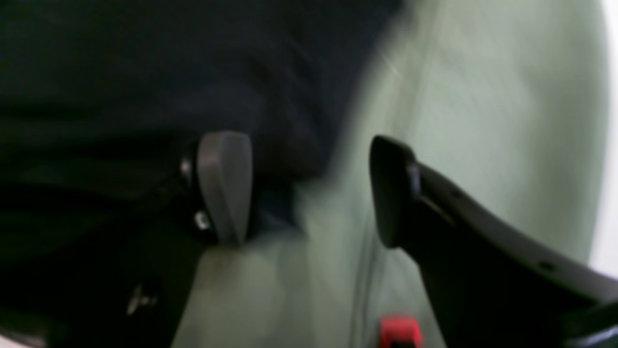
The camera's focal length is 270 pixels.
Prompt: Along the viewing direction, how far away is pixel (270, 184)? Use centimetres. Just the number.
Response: 17.1

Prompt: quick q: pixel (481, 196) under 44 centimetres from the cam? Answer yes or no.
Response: Yes

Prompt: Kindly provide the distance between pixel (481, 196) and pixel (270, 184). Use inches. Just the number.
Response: 5.9

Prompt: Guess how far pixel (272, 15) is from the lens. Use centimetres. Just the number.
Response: 18.1

